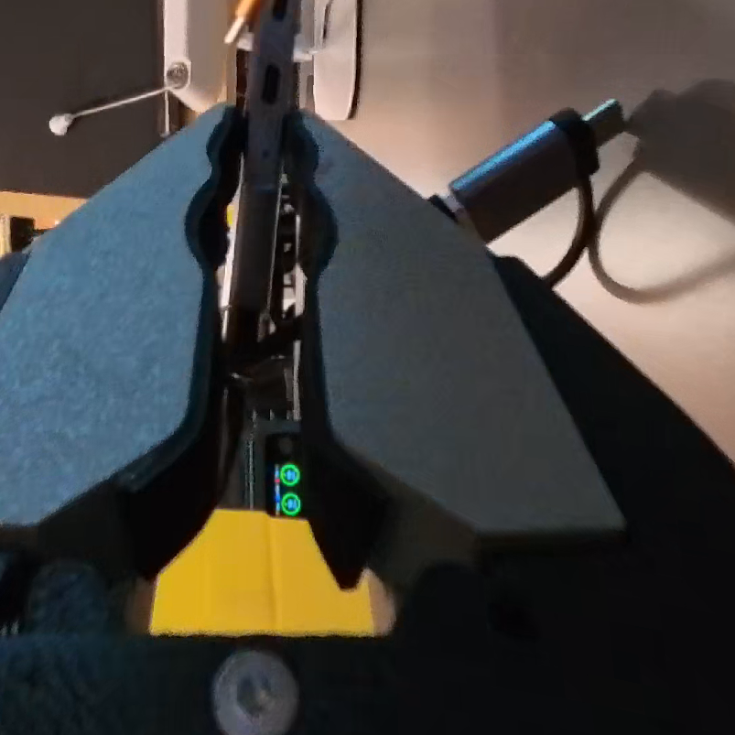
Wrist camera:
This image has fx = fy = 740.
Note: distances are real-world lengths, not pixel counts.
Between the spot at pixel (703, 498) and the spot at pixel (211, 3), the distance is 29.8 cm.
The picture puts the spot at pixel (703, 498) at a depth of 7.6 cm.
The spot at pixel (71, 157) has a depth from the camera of 35.5 cm.
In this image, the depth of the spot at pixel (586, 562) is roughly 7.1 cm.
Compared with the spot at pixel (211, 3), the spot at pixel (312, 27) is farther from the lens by 17.8 cm.
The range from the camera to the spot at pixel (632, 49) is 12.8 cm.
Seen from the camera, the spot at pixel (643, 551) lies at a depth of 7.2 cm.
